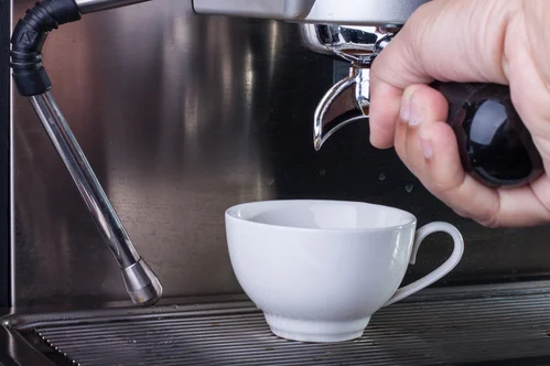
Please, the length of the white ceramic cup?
11.1 cm
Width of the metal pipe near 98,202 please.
1.0 cm
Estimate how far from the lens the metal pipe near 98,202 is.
65.7 cm
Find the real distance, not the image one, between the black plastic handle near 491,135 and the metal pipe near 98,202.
24.7 cm
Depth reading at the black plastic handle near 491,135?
47.9 cm
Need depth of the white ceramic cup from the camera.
65.3 cm
